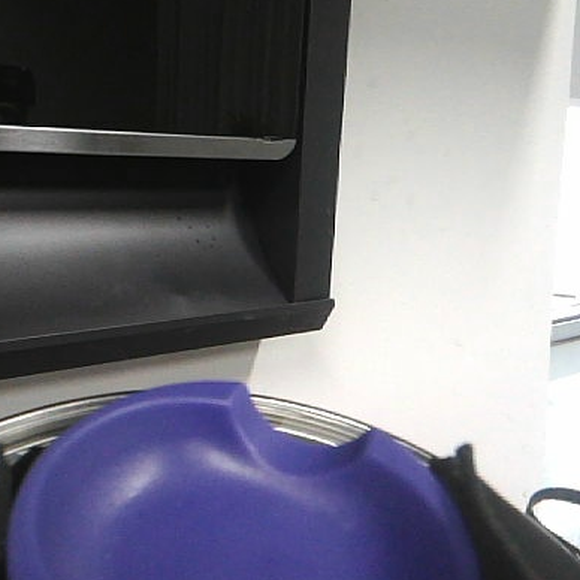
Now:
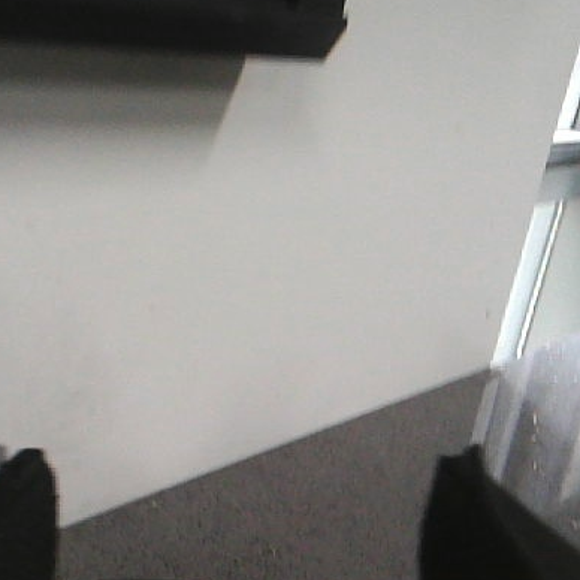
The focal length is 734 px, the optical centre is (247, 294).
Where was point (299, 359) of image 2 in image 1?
hidden
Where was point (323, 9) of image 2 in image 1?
[314, 298]
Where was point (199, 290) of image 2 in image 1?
hidden
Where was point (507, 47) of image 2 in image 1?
[486, 275]
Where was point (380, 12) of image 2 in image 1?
[369, 273]
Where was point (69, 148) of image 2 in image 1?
hidden
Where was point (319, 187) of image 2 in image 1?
[340, 414]
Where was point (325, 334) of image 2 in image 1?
hidden
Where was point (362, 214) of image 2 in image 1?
[383, 430]
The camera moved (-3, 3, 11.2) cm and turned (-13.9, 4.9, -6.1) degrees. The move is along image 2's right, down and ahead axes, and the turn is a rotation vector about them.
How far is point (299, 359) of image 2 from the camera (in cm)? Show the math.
Same point in image 1: hidden, so can't triangulate
Estimated depth ≈ 58.4 cm
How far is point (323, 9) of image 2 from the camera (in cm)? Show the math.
Same point in image 1: (314, 298)
Lens distortion: small
With the camera's turn undone = (314, 298) rotated by (13.9, -4.9, 6.1) degrees = (261, 121)
Disparity in y = 121 − 9 = 112 px
Pixels from centre = 121 − 294 = -173 px
Depth = (focal length × move down − pixels from centre × move ahead) ÷ disparity = (734 × 3 − (-173) × 11.2) ÷ 112 = (2202 − (-1937.6)) ÷ 112 = 4139.6 ÷ 112 = 37.0 cm
